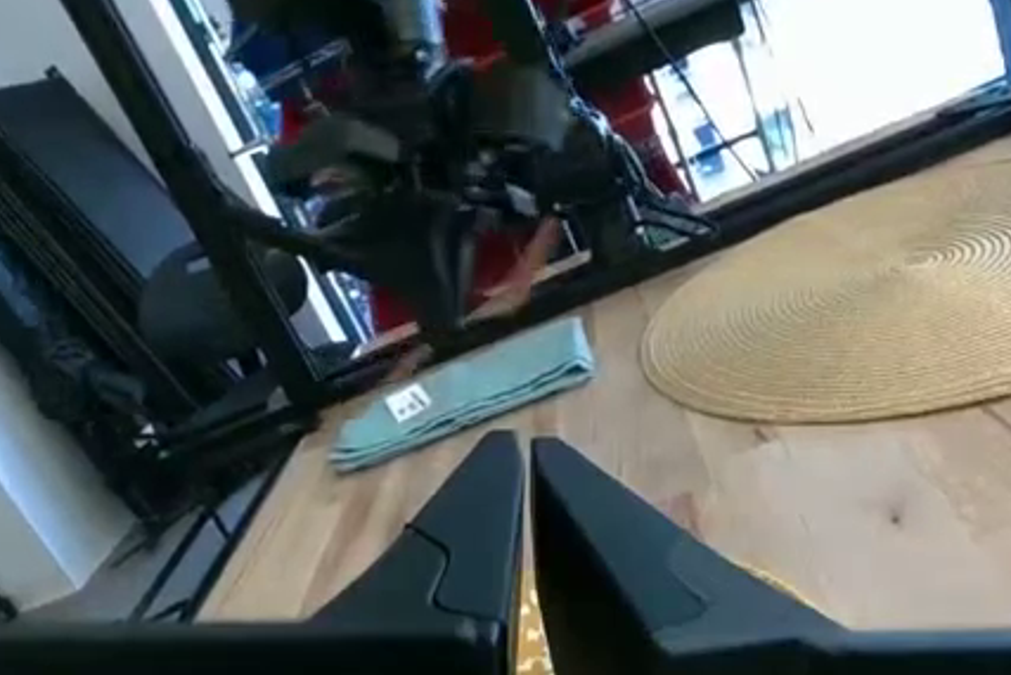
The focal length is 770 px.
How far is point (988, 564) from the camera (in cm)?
28.9
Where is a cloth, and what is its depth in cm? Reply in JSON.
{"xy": [536, 365], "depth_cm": 64.3}
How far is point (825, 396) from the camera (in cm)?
43.3
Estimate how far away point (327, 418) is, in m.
0.79
